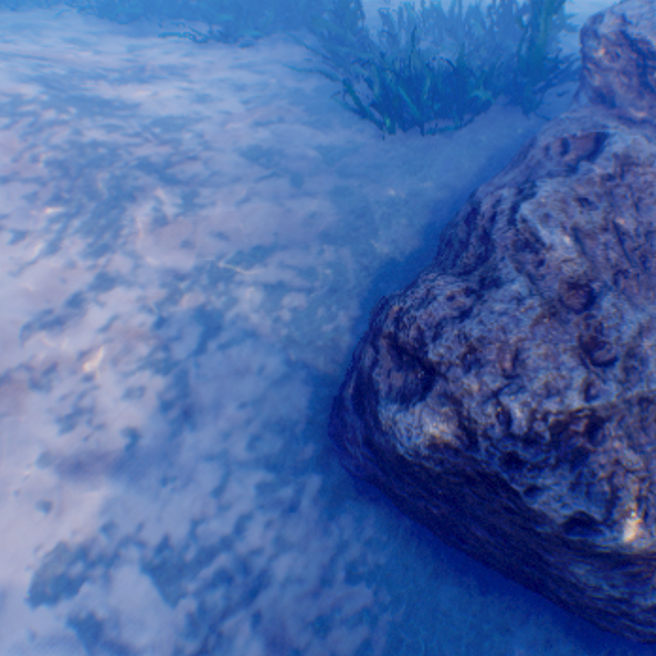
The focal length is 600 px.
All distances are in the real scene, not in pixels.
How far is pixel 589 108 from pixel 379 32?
5586 mm

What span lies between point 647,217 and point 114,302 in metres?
5.05

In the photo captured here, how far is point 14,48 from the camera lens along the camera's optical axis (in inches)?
375

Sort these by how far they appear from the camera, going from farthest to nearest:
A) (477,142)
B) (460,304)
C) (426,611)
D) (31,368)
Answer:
(477,142) > (31,368) > (426,611) > (460,304)

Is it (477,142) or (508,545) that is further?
(477,142)

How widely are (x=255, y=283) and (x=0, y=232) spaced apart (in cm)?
272

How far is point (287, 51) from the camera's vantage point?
1027cm

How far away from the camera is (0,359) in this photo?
599cm

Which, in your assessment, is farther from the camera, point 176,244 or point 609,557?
point 176,244

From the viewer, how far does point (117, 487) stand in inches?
215

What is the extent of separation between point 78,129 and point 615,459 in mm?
6886

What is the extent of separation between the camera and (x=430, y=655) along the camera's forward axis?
4.70 metres

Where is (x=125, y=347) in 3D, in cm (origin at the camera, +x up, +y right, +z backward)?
(-14, -183, -597)

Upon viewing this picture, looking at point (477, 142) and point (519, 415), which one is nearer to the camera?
point (519, 415)

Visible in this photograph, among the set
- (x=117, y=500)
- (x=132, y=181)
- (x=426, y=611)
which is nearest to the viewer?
(x=426, y=611)

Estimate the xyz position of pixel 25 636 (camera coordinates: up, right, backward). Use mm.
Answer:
(-2219, -2166, -5078)

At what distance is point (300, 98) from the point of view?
28.4 ft

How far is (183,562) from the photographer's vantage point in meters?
5.24

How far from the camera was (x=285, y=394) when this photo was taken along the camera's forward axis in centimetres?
573

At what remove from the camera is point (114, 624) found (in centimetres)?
509

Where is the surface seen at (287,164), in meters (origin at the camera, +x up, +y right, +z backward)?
(2.01, -0.46, -7.28)

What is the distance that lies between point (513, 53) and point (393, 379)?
24.2ft

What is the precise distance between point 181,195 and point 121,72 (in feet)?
12.0
